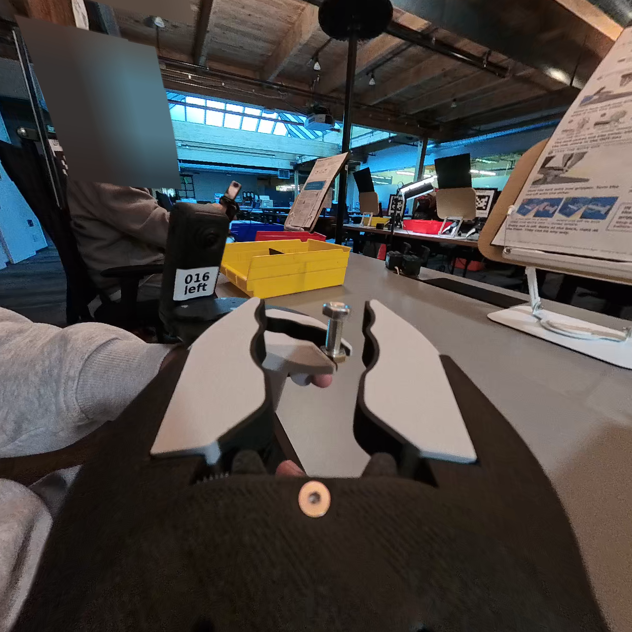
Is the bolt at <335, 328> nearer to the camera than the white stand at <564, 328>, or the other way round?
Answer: the bolt
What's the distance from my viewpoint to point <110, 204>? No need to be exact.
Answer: roughly 81 cm
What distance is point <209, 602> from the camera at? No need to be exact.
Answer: roughly 4 cm
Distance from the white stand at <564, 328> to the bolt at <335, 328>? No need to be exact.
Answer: roughly 54 cm
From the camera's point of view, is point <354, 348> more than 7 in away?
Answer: yes
